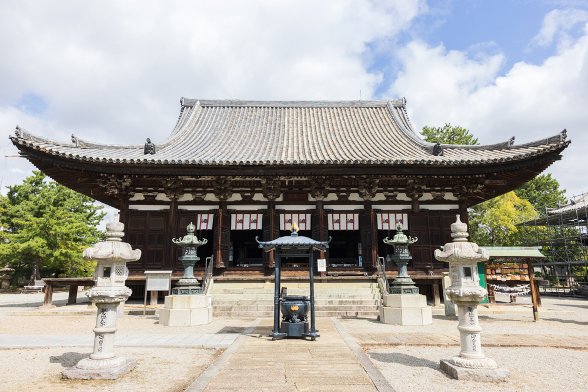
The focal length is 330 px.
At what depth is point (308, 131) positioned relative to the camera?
700 inches

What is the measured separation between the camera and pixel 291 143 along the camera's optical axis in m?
16.1

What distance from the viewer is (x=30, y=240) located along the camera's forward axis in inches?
860

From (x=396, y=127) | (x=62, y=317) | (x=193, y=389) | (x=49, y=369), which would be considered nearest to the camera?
(x=193, y=389)

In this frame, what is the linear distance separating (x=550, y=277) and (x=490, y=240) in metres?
5.92

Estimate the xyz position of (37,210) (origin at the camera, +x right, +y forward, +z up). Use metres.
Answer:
(-19.09, 24.44, -1.05)

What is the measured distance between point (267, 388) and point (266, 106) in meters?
18.4

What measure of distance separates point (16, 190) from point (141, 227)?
63.1 ft

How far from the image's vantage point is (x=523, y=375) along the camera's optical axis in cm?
486

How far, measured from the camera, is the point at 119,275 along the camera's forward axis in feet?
17.5

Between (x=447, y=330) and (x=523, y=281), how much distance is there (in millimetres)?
4368

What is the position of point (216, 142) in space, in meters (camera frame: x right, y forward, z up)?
(-3.91, 16.48, 2.68)

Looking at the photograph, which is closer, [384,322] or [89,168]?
[384,322]

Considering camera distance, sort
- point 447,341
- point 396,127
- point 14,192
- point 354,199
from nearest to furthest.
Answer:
1. point 447,341
2. point 354,199
3. point 396,127
4. point 14,192

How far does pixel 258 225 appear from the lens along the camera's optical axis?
45.7 ft

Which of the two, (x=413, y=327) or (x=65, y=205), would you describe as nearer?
(x=413, y=327)

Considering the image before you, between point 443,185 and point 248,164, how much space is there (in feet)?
27.1

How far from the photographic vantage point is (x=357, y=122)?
18859mm

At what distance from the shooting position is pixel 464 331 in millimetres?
4984

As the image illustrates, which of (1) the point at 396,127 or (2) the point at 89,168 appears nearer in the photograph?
(2) the point at 89,168

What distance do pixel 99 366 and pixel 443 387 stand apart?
484 cm

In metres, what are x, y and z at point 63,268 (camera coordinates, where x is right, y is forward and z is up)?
(-16.96, 24.20, -5.33)

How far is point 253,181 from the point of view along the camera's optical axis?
13.9 meters
